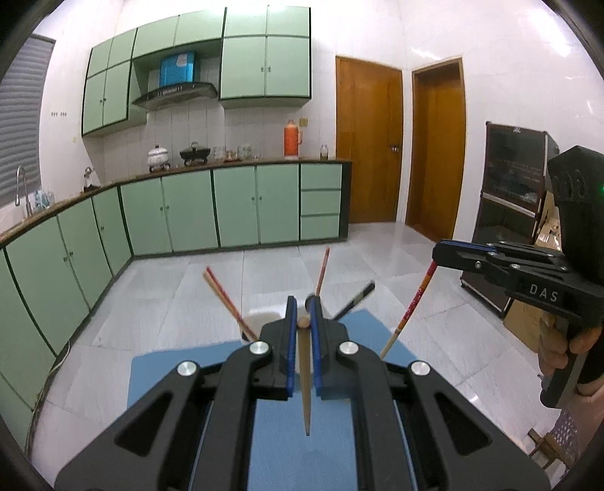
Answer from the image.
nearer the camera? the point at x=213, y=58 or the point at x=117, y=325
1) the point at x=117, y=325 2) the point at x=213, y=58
1)
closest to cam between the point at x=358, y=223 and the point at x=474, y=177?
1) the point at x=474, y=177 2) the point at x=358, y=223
1)
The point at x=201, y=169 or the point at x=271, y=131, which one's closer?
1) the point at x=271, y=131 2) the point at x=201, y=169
2)
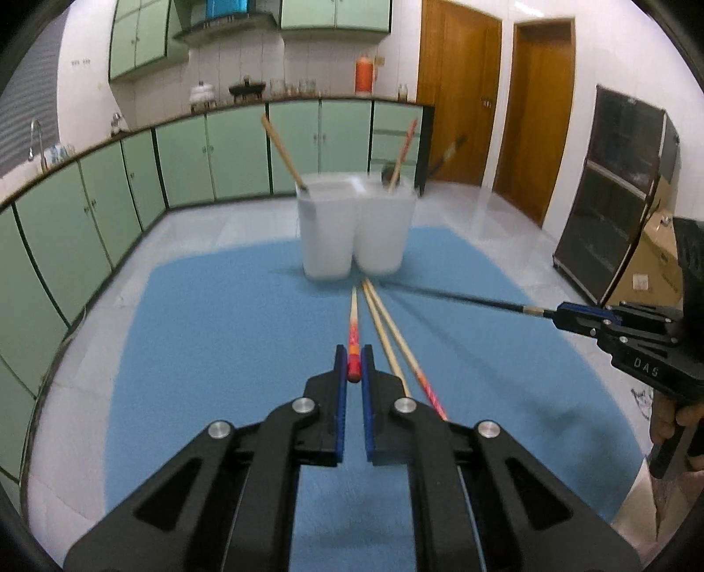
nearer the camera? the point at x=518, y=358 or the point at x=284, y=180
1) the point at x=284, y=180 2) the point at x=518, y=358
2)
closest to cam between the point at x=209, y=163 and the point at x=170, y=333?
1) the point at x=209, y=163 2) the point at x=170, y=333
2)
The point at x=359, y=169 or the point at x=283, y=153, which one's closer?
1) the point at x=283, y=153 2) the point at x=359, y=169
1)
